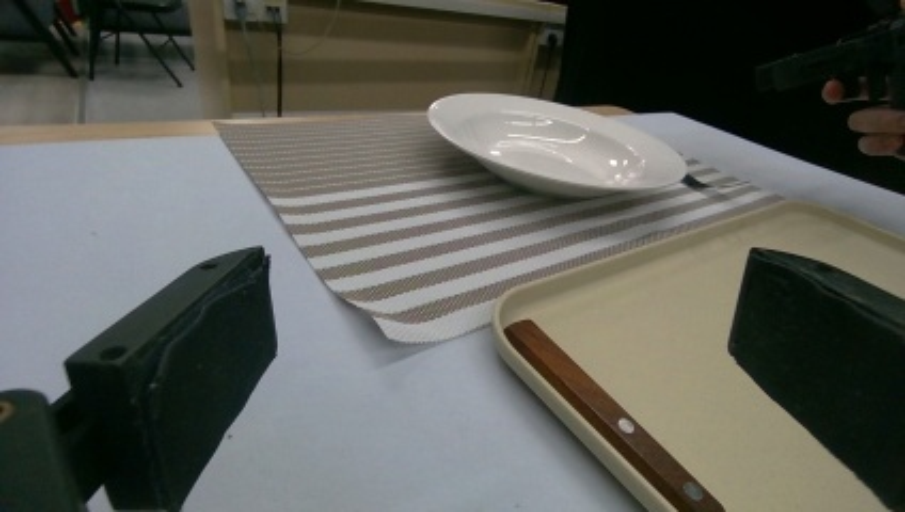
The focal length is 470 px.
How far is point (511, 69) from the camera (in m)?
1.96
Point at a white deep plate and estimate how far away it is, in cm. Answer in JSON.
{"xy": [560, 150], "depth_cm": 43.8}
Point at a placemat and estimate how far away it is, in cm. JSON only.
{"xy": [419, 233], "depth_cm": 28.1}
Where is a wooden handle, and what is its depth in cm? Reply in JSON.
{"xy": [626, 436], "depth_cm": 16.1}
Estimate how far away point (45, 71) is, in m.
2.58
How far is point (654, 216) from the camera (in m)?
0.36
